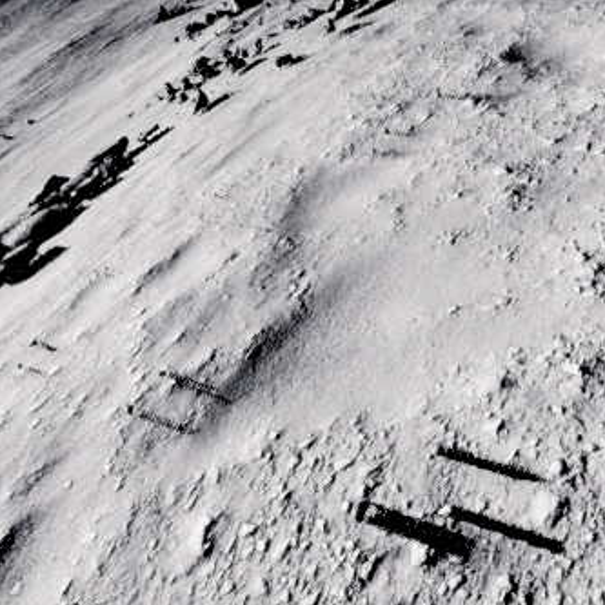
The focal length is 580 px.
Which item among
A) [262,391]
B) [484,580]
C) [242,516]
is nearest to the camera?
[484,580]

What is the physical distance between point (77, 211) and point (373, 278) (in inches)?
338

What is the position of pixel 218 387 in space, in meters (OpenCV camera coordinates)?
(-0.38, 0.41, 2.78)

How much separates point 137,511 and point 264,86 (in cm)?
812

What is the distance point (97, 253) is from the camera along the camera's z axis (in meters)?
6.26

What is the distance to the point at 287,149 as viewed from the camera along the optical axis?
535 centimetres

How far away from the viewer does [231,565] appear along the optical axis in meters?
1.90

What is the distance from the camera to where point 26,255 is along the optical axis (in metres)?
7.65

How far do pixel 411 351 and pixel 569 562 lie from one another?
1.05 meters

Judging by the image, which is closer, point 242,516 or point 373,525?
point 373,525

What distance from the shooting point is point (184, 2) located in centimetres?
5274

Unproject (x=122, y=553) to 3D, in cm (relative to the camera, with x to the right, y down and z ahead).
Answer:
(-66, 94, 221)

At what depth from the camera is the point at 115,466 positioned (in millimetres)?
2699

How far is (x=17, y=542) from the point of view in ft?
8.56

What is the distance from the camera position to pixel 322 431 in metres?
2.19

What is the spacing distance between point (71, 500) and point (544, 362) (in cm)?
210

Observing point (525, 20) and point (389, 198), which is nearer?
point (389, 198)

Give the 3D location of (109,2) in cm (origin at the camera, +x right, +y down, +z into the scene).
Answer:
(-2204, -3482, 7066)

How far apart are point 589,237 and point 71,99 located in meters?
40.3

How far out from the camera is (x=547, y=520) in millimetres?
1478

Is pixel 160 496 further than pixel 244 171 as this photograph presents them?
No

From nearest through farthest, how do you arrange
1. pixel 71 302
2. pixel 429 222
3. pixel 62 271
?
pixel 429 222, pixel 71 302, pixel 62 271

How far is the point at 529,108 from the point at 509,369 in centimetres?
241
